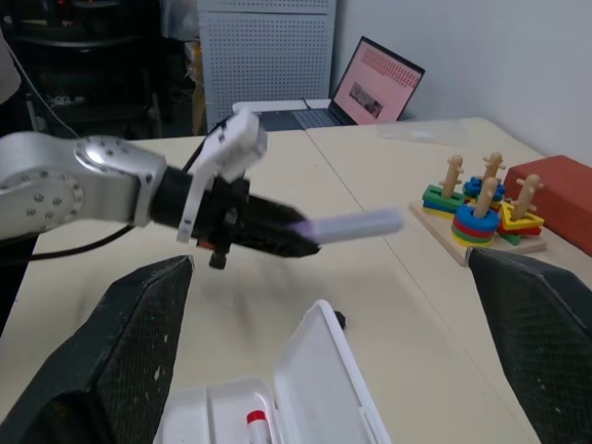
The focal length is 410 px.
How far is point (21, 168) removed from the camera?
254mm

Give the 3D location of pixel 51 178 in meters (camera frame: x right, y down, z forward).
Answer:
(-0.163, -0.029, 0.265)

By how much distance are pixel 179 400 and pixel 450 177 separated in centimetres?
41.2

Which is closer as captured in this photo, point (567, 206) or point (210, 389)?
point (210, 389)

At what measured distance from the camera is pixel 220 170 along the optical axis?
303 mm

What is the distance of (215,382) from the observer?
12.93 inches

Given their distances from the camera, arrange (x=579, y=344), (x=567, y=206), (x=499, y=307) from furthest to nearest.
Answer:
1. (x=567, y=206)
2. (x=499, y=307)
3. (x=579, y=344)

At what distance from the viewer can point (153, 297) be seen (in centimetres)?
7.8

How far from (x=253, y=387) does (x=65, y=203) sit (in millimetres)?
203

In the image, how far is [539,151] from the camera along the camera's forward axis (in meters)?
0.85

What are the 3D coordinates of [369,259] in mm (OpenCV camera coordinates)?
(90, 46, 492)

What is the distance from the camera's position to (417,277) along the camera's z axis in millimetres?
474

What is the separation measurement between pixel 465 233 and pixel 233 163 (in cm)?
32.5

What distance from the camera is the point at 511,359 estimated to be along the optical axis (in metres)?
0.08

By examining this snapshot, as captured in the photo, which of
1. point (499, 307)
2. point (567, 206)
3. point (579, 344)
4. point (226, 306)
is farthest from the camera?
point (567, 206)

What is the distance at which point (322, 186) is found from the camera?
24.77 inches

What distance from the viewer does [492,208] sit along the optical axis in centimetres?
53.6

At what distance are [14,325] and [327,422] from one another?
295mm

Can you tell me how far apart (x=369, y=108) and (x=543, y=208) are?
69.4cm

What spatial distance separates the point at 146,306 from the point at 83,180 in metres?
0.24

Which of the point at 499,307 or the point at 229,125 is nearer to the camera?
the point at 499,307

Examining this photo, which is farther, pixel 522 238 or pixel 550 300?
pixel 522 238

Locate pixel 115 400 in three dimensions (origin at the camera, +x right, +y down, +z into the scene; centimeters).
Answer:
(-2.8, 2.7, 6.1)
